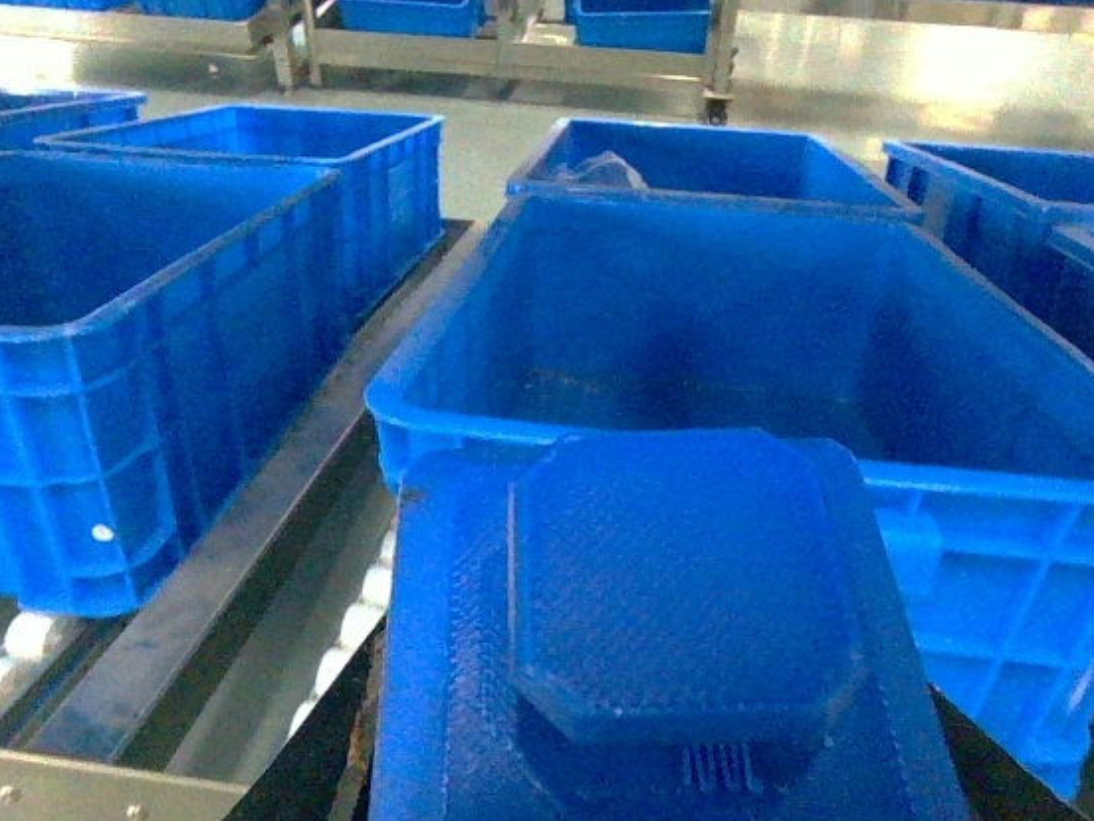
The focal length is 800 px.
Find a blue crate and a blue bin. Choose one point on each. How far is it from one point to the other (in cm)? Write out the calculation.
Blue crate: pixel (583, 736), depth: about 5.9 cm
Blue bin: pixel (997, 538), depth: about 28.2 cm
Offset across the image: about 15.7 cm
Depth offset = 28.2 - 5.9 = 22.3 cm
Straight-line distance = sqrt(offset across the image^2 + depth offset^2) = sqrt(15.7^2 + 22.3^2) = 27.3 cm
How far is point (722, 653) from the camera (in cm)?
6.2
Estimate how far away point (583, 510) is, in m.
0.069
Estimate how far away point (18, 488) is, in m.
0.384
